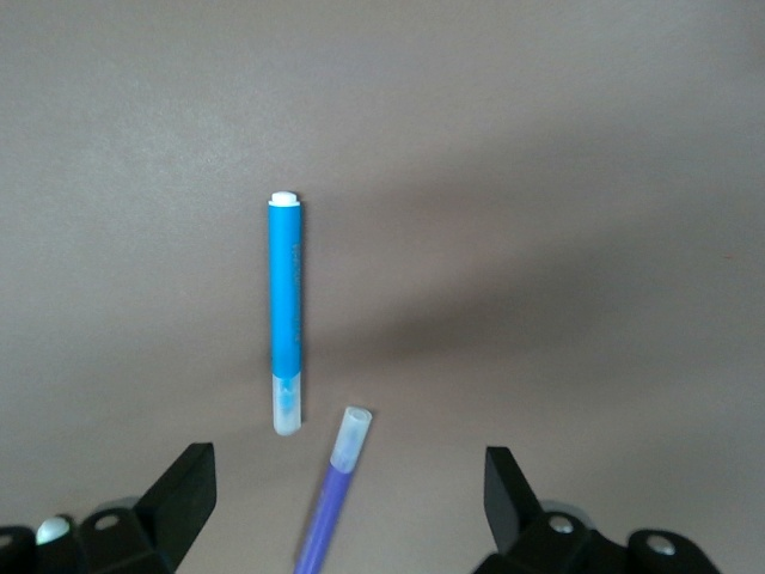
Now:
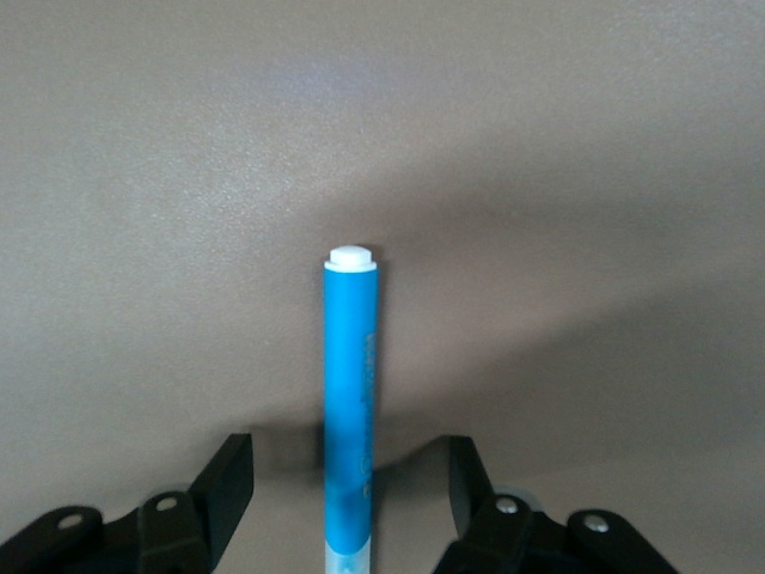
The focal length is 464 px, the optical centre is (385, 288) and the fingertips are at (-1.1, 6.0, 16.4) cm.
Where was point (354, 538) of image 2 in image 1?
[289, 368]
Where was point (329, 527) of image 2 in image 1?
[274, 362]
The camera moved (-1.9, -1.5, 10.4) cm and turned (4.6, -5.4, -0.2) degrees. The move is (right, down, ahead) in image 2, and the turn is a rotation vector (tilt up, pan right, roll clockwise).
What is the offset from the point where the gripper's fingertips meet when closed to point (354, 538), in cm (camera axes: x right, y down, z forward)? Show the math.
Match in image 1: (289, 368)
Lens distortion: small
With the camera's turn undone = (289, 368) rotated by (-4.6, 5.4, 0.2) degrees = (332, 405)
Disparity in y = 405 - 538 = -133 px
Pixels from centre = 405 - 288 = 117 px
Depth = (focal length * move down - pixels from centre * move ahead) / disparity = (464 * (-1.5) - 117 * 10.4) / (-133) = (-696 - 1216.8) / (-133) = -1912.8 / (-133) = 14.4 cm
Right of the camera = (x - centre x) * depth / focal length = (354 - 385) * 14.4 / 464 = -1.0 cm
Down from the camera = (y - centre y) * depth / focal length = (538 - 288) * 14.4 / 464 = 7.8 cm
Offset = (right, down, depth) - fingertips = (-1.0, 7.8, 14.4) - (-1.1, 6.0, 16.4) = (0.1, 1.8, -2.0) cm
Would the fingertips close on that exact spot? maybe
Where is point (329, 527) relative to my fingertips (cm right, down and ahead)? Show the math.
Match in image 1: (274, 362)
Lens distortion: small
With the camera's turn undone = (274, 362) rotated by (-4.6, 5.4, 0.2) degrees = (318, 399)
Disparity in y = 399 - 527 = -128 px
Pixels from centre = 399 - 288 = 111 px
Depth = (focal length * move down - pixels from centre * move ahead) / disparity = (464 * (-1.5) - 111 * 10.4) / (-128) = (-696 - 1154.4) / (-128) = -1850.4 / (-128) = 14.5 cm
Right of the camera = (x - centre x) * depth / focal length = (329 - 385) * 14.5 / 464 = -1.8 cm
Down from the camera = (y - centre y) * depth / focal length = (527 - 288) * 14.5 / 464 = 7.5 cm
Offset = (right, down, depth) - fingertips = (-1.8, 7.5, 14.5) - (-1.1, 6.0, 16.4) = (-0.7, 1.5, -1.9) cm
Would the fingertips close on that exact spot? maybe
